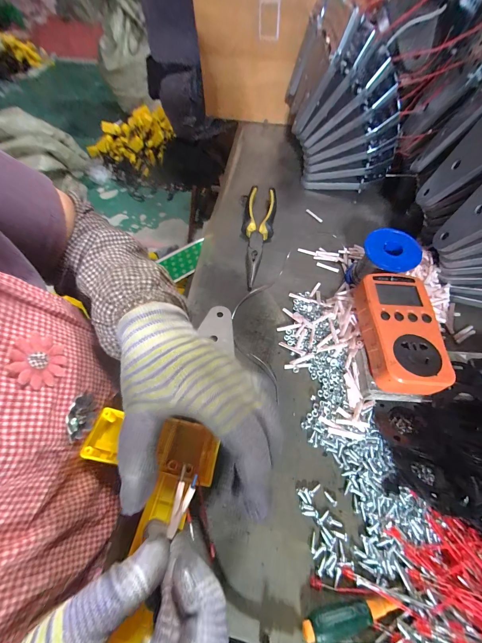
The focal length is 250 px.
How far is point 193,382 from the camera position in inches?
5.96

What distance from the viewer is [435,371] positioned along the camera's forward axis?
0.715 ft

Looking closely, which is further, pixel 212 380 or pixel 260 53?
pixel 260 53

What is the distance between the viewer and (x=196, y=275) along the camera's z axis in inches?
13.82

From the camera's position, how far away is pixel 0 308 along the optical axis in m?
0.173

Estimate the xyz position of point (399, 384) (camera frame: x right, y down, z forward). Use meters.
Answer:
(0.139, 0.056, 0.222)

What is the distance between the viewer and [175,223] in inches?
64.52

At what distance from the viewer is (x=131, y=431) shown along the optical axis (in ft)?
0.485

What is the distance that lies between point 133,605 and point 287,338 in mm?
242

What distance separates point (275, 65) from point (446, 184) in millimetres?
396

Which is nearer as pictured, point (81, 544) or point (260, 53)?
point (81, 544)

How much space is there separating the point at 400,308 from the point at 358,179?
0.275 metres

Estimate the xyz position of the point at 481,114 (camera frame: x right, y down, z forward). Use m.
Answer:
(0.245, -0.211, 0.257)

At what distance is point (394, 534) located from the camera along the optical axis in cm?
20.9

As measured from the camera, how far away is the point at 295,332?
306 mm

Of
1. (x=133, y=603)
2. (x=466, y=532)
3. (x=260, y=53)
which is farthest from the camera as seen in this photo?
(x=260, y=53)

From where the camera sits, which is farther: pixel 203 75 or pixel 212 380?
pixel 203 75

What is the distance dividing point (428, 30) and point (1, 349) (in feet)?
1.700

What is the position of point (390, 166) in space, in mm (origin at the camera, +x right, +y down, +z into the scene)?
(237, -245, 398)

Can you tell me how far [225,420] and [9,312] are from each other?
0.558ft

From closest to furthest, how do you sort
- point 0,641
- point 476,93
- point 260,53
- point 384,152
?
point 0,641 → point 476,93 → point 384,152 → point 260,53

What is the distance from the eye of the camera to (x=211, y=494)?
0.230 m

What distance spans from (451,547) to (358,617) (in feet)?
0.294
